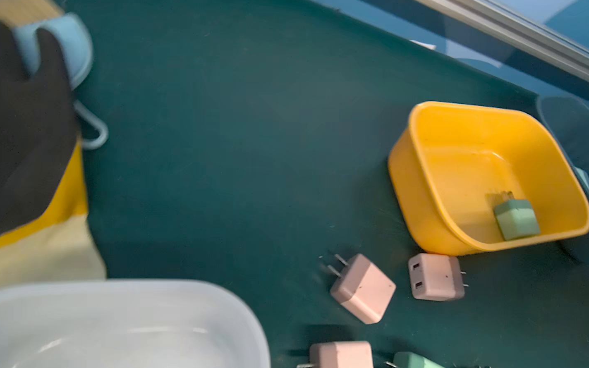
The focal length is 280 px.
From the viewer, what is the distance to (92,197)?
0.229 m

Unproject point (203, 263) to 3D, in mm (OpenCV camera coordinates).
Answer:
(-71, 60, 225)

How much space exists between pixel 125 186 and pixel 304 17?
304 millimetres

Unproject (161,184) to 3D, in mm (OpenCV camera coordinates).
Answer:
(-110, 2, 246)

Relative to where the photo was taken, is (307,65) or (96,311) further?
(307,65)

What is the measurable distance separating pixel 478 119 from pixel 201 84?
12.72 inches

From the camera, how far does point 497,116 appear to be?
333 millimetres

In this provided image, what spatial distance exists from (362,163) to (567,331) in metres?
0.305

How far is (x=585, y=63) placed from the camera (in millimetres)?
447

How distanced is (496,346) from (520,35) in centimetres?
43.8

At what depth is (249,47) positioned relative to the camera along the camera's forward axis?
0.344m

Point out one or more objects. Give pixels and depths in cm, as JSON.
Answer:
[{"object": "worktop", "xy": [229, 144], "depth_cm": 28.0}, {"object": "binned green plug", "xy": [517, 218], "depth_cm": 30.2}, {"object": "yellow bin", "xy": [401, 182], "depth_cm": 28.3}, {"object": "white tray", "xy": [143, 294], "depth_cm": 15.8}]

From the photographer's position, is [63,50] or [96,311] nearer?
[96,311]

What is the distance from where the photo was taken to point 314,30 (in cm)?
39.3

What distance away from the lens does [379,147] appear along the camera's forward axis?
328 mm

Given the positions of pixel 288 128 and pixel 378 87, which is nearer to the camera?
pixel 288 128

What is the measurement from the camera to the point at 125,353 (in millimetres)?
186

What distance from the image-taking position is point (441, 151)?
35.1 centimetres
